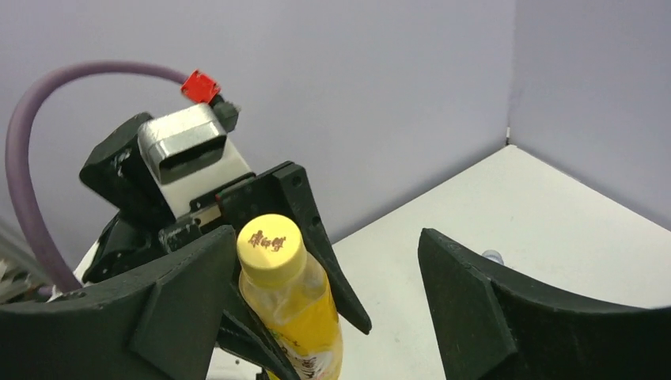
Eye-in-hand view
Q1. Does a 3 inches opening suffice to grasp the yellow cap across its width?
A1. yes

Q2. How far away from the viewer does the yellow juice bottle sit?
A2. about 6.3 inches

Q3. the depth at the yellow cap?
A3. about 6.0 inches

